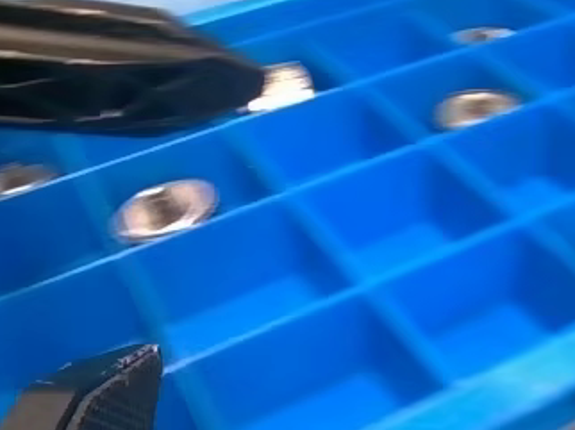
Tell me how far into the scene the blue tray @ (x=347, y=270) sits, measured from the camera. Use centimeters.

Roughly 20.1 cm

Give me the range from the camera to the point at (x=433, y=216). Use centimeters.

Roughly 24.8 cm

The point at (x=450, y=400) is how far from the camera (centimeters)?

Roughly 14.2 cm

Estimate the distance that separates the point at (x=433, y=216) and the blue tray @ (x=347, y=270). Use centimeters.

Roughly 6.0 cm

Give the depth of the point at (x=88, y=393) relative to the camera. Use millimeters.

Roughly 78 mm

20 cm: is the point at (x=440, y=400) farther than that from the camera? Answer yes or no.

No

